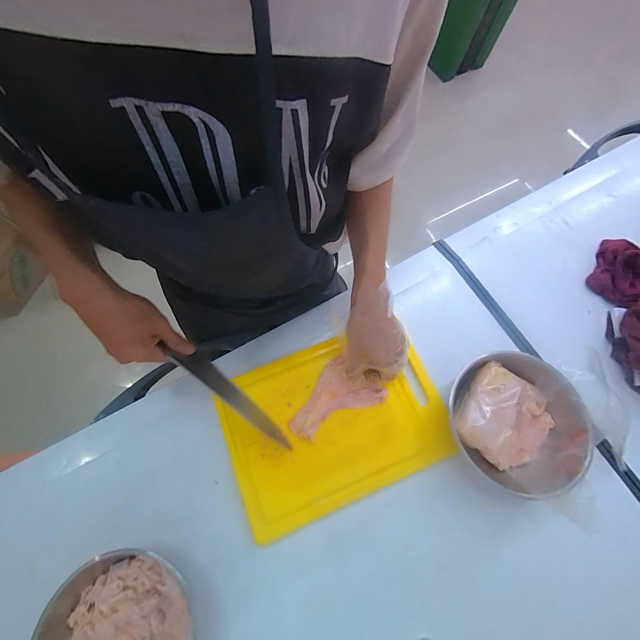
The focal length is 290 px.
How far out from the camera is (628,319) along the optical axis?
1.682ft

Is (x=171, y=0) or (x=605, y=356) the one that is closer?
(x=171, y=0)

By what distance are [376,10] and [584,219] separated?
0.672 metres

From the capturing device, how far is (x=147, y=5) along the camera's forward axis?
0.143 m

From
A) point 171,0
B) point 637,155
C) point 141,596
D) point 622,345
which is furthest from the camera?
point 637,155

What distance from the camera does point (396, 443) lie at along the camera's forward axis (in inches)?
17.90

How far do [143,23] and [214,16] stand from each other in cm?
3.6

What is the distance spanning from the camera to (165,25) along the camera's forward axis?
0.491 feet

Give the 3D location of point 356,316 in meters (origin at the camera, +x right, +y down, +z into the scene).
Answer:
(0.053, -0.004, 0.417)

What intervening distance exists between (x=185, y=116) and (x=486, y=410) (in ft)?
1.635

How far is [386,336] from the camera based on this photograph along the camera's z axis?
0.402 metres

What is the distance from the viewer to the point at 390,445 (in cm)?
45.6

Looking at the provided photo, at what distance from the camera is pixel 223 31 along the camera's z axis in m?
0.157

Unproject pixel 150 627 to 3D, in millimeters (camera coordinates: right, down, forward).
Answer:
(-212, 385, 358)

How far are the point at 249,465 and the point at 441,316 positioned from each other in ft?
1.443

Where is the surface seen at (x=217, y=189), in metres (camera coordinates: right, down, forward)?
(-0.087, -0.111, 0.241)

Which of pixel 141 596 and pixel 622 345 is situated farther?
pixel 622 345

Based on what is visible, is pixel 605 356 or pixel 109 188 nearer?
pixel 109 188

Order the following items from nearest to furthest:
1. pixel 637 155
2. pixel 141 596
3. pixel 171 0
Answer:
pixel 171 0 < pixel 141 596 < pixel 637 155

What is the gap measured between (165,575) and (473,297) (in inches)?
25.90

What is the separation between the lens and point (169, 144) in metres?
0.208

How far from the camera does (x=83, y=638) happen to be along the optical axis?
1.157ft

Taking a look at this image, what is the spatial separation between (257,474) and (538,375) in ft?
1.504
